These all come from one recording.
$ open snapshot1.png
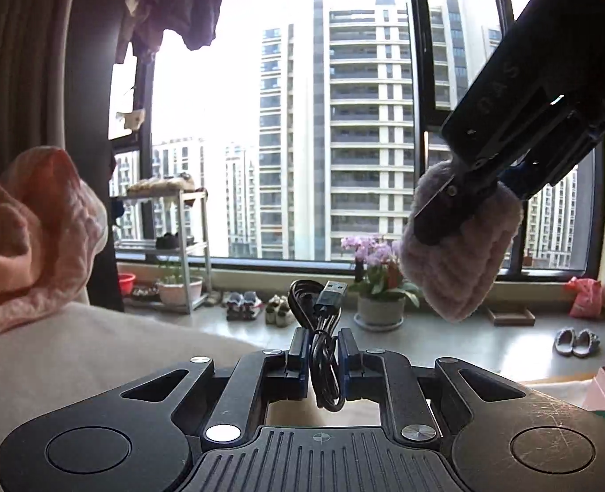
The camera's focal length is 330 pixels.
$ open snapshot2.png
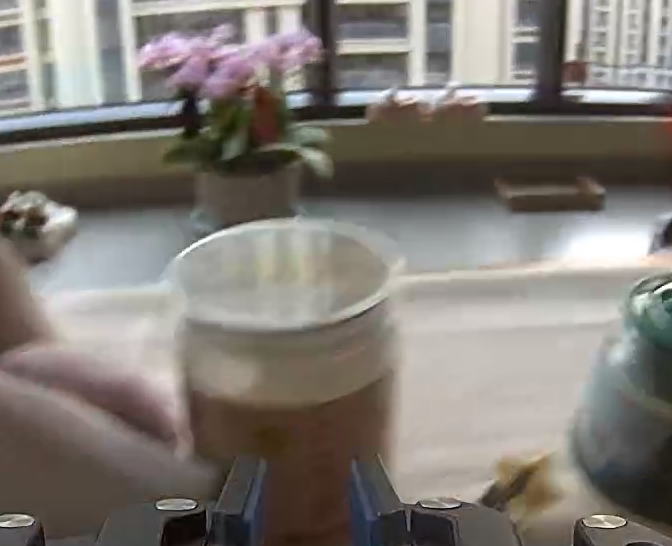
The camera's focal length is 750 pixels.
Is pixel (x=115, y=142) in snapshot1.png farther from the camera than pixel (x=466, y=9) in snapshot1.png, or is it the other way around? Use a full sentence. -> Of pixel (x=115, y=142) in snapshot1.png and pixel (x=466, y=9) in snapshot1.png, the more distant from the viewpoint is pixel (x=115, y=142) in snapshot1.png.
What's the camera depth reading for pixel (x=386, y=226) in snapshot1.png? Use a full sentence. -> The distance between the camera and pixel (x=386, y=226) in snapshot1.png comes out to 6.8 feet.
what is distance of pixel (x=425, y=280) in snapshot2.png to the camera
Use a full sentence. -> The photo places pixel (x=425, y=280) in snapshot2.png at a depth of 1.4 feet.
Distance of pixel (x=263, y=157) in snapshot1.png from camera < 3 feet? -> No.
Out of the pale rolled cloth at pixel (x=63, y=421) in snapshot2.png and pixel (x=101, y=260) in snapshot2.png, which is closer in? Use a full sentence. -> Weighing the pale rolled cloth at pixel (x=63, y=421) in snapshot2.png against pixel (x=101, y=260) in snapshot2.png for camera distance, the nearer is the pale rolled cloth at pixel (x=63, y=421) in snapshot2.png.
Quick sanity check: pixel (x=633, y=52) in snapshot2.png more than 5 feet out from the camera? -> Yes.
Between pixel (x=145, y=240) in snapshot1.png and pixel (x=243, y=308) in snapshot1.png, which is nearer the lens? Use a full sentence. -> Comparing how far pixel (x=243, y=308) in snapshot1.png and pixel (x=145, y=240) in snapshot1.png are from the camera, the nearer is pixel (x=243, y=308) in snapshot1.png.
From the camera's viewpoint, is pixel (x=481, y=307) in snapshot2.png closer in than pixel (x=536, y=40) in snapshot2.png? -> Yes.
